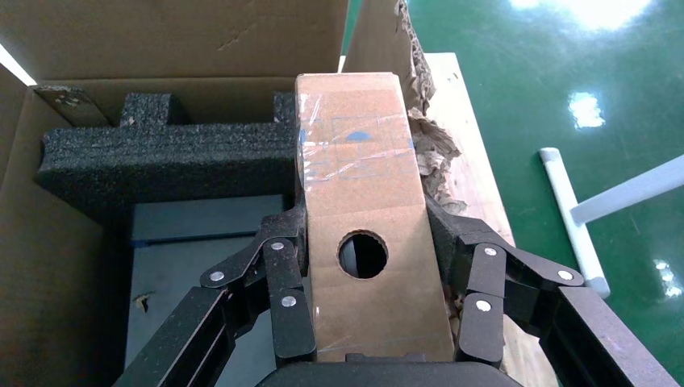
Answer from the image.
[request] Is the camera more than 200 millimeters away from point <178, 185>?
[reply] yep
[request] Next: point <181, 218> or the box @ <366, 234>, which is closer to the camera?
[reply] the box @ <366, 234>
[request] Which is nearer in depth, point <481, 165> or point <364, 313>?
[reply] point <364, 313>
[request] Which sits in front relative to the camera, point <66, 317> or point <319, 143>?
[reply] point <319, 143>
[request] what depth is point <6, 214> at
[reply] about 279 millimeters
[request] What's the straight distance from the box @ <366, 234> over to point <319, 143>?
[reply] about 45 millimeters
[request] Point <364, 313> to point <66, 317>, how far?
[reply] about 356 millimeters
